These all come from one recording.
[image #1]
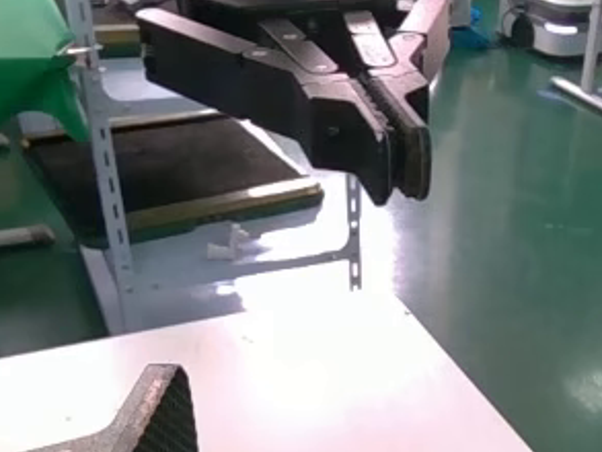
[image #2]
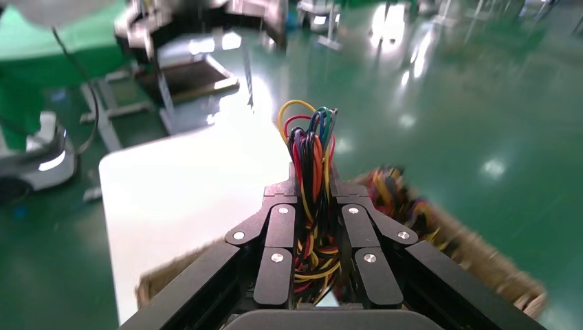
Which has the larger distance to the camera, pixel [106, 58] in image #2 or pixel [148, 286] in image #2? Pixel [106, 58] in image #2 is the more distant one.
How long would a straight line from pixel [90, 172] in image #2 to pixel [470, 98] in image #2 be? 10.0 ft
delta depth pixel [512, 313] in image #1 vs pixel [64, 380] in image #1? 4.5 ft, approximately.
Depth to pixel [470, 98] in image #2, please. Roughly 8.6 ft.
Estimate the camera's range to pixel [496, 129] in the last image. The camera is 7.5 ft from pixel [496, 129] in the last image.
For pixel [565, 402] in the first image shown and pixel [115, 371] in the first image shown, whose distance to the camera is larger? Pixel [565, 402] in the first image shown, I'd say.
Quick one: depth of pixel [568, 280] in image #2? Maybe 4.5 ft.
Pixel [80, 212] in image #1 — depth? Looks like 5.5 ft.
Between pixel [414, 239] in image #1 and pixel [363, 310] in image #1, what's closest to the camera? Pixel [363, 310] in image #1, it seems.
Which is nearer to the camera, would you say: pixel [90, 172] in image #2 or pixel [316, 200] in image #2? pixel [316, 200] in image #2
